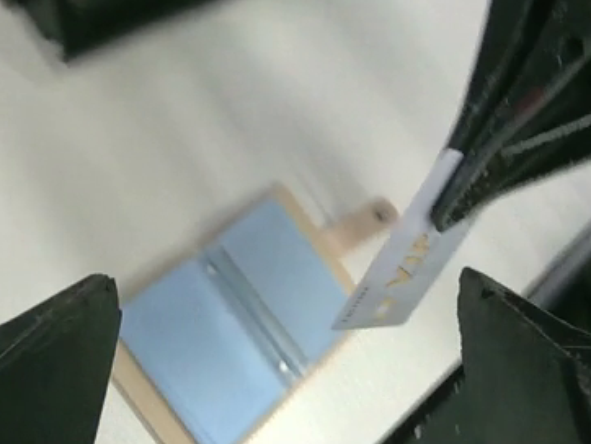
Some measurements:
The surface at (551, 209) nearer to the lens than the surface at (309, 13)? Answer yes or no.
No.

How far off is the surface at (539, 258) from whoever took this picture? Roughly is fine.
It's roughly 52 centimeters from the lens.

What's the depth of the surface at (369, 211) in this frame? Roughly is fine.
45 centimeters or so.

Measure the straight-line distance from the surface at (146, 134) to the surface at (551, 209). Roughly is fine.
About 36 centimeters.

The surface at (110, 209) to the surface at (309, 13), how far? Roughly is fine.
It's about 22 centimeters.

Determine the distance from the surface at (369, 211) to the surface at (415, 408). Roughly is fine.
Somewhere around 13 centimeters.

